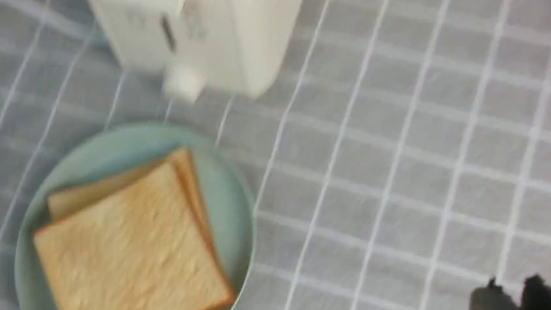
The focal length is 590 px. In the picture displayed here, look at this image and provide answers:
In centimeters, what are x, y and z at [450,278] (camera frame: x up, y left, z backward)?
(-8.9, -12.7, -42.5)

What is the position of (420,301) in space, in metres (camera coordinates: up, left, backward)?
(-0.106, -0.105, -0.423)

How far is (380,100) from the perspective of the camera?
472 mm

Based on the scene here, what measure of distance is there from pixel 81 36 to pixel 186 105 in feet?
0.395

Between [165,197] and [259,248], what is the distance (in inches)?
3.22

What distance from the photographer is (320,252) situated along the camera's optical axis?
0.444 meters

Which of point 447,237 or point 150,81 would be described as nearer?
point 447,237

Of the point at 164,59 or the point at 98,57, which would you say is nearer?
the point at 164,59

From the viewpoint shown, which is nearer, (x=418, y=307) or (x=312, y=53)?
(x=418, y=307)

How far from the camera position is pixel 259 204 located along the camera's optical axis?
0.462 meters

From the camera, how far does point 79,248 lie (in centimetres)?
43.7

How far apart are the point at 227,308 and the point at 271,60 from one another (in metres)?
0.186

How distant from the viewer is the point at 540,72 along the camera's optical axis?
0.459 meters

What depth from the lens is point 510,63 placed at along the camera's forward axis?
1.522 ft

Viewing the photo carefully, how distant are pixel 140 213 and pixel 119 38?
132mm

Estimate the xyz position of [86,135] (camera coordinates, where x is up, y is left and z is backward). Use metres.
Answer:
(0.016, 0.160, -0.503)

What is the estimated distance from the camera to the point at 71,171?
18.88 inches

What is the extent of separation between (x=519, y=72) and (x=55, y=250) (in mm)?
377

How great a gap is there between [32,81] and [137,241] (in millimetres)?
195

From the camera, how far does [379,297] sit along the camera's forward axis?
427mm

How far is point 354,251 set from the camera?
0.440 m
